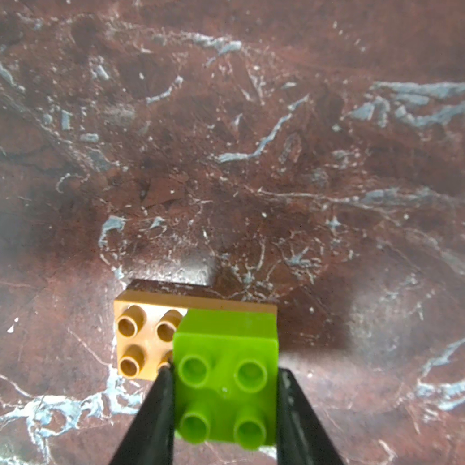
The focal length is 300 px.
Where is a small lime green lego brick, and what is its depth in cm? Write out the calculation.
Location: (226, 343)
Opposite edges: (175, 378), (276, 381)
Size in pixels = √((276 − 175)² + (381 − 378)²) = 101 px
Real size ≈ 2.9 cm
Depth = focal length × real size / size in pixels = 300 × 2.9 / 101 = 8.6 cm
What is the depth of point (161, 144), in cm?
11.5
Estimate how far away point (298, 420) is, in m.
0.07
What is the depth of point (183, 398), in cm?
9.0
